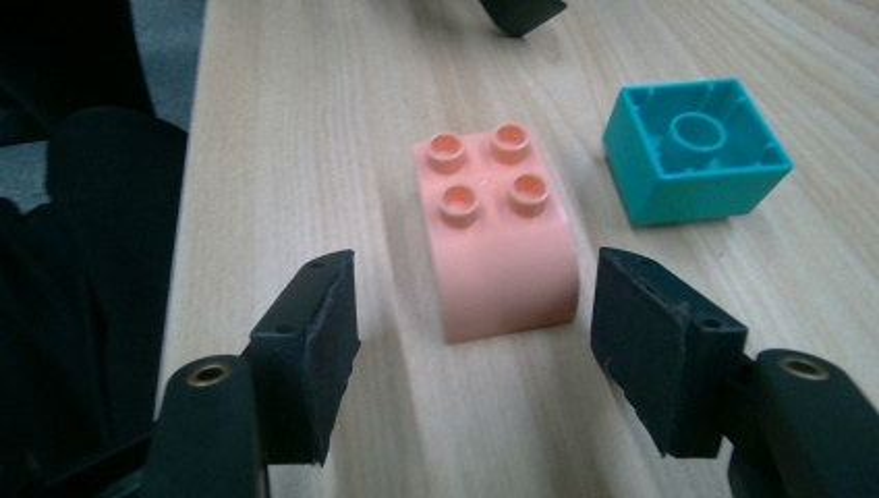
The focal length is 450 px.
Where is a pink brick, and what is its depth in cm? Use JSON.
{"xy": [496, 235], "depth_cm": 9.7}
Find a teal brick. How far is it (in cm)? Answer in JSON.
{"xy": [695, 150], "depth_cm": 10.7}
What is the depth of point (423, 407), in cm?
10.0
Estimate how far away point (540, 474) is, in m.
0.09
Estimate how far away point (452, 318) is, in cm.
10.1
